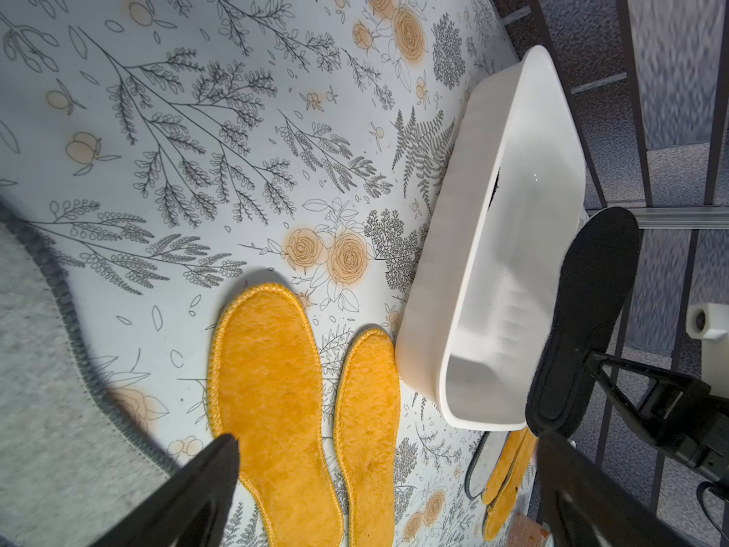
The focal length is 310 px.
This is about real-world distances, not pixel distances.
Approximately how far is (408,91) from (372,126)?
0.058 meters

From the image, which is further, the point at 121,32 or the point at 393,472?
the point at 393,472

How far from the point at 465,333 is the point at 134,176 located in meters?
0.347

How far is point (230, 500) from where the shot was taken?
99mm

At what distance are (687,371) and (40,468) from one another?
2.925 ft

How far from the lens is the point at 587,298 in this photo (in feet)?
0.966

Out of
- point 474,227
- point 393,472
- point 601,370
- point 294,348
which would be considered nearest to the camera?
point 294,348

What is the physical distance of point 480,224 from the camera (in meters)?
0.244

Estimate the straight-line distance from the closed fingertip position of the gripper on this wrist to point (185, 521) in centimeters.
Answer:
5.3

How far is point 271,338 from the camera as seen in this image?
0.684ft

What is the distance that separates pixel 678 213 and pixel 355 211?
78.7cm

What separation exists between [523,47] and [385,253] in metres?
0.383

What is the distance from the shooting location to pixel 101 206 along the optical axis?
0.154 m

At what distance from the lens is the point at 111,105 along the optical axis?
152 mm

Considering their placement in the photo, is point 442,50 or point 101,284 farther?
point 442,50

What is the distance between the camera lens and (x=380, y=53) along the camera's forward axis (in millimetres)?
250

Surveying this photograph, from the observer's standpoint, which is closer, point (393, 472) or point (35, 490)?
point (35, 490)

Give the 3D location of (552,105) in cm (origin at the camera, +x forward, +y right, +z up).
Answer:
(33.7, 21.6, 18.0)

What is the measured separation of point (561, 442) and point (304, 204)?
193mm

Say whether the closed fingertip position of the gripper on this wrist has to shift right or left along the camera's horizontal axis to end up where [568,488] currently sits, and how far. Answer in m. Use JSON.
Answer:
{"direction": "right", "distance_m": 0.043}

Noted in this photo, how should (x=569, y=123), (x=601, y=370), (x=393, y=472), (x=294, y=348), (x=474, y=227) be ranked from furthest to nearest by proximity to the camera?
(x=569, y=123) → (x=393, y=472) → (x=601, y=370) → (x=474, y=227) → (x=294, y=348)

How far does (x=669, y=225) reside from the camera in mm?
639

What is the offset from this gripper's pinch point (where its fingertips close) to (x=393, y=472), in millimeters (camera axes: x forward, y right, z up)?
(226, 26, -144)

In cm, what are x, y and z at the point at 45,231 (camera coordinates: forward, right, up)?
(14.4, -13.9, 1.7)

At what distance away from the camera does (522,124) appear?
371 mm

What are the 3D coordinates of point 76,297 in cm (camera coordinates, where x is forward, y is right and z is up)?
(15.3, -13.4, -1.1)

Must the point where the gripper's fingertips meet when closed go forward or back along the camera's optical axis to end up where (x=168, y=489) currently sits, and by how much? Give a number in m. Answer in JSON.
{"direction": "back", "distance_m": 0.019}
